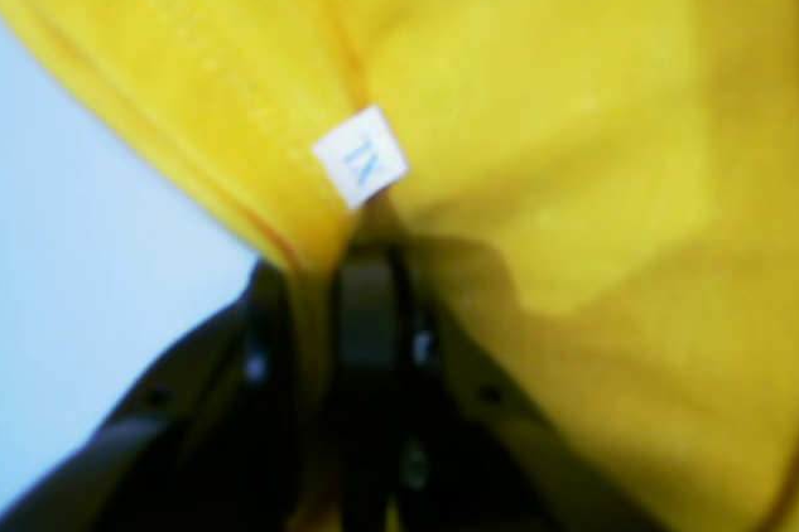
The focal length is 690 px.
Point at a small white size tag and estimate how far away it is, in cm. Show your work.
Position in the image: (362, 156)
Edges: (342, 123), (383, 188)
Apparent size = sqrt((383 - 342)^2 + (188 - 123)^2) = 77 px
Physical size ≈ 1.2 cm
Distance from the camera = focal length * physical size / apparent size = 690 * 1.2 / 77 = 10.8 cm
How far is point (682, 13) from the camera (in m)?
0.10
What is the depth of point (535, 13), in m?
0.10
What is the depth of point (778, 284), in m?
0.11
